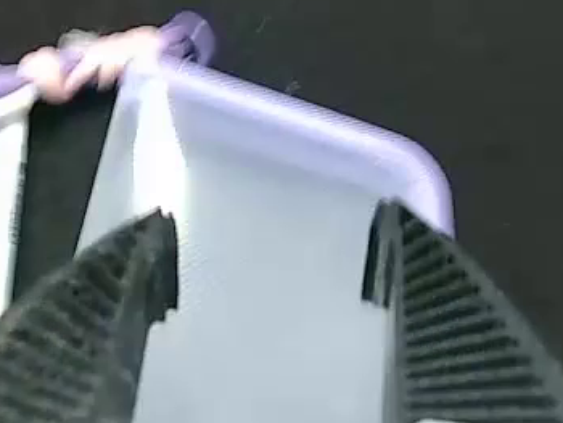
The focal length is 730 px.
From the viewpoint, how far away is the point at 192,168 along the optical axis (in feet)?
0.876

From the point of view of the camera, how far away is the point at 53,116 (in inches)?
10.22

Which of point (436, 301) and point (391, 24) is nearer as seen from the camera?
point (436, 301)

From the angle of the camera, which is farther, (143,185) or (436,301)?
(143,185)

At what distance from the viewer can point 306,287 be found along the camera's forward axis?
0.264 meters

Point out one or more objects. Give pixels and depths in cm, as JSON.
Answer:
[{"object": "purple-edged pouch", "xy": [259, 160], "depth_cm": 27.6}]

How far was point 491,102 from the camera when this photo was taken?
30.2cm

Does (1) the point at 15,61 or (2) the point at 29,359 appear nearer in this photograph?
(2) the point at 29,359

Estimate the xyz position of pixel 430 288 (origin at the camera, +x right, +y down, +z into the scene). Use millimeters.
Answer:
(22, 11, 112)

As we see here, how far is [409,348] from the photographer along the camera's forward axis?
100mm

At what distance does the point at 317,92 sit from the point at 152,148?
0.068 m

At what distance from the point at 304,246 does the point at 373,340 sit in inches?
1.58

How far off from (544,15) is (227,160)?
161 mm

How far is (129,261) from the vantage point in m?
0.118

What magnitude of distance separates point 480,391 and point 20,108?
20.0cm

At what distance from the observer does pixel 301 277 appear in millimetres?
265

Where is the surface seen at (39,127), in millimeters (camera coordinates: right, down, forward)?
(-87, -30, 257)

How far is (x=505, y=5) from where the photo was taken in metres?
0.320
